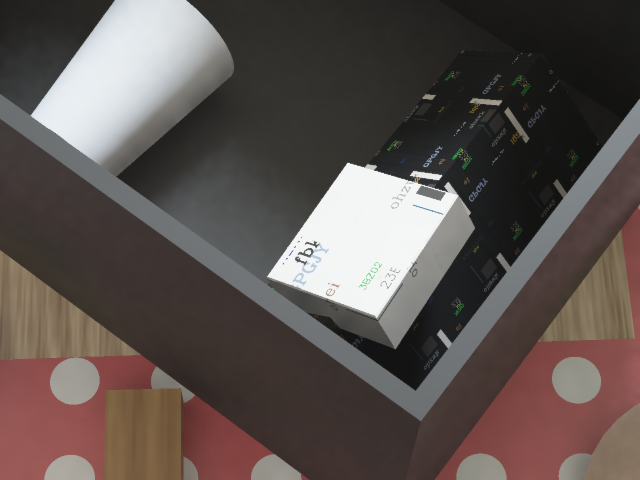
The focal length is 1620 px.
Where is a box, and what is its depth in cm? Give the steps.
Pixel: (372, 253)
Edges: (328, 316), (416, 184)
Apparent span = √((416 − 328)² + (316 − 184)²) = 159 px
Physical span ≈ 8.1 cm
Depth = focal length × physical span / apparent span = 1620 × 8.1 / 159 = 82.5 cm
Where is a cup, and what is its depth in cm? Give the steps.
Pixel: (135, 80)
Edges: (85, 41), (186, 114)
Apparent span = √((186 − 85)² + (114 − 41)²) = 125 px
Physical span ≈ 7.0 cm
Depth = focal length × physical span / apparent span = 1620 × 7.0 / 125 = 90.7 cm
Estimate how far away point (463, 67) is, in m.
0.918
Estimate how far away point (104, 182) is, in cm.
71.4
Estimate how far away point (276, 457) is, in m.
0.893
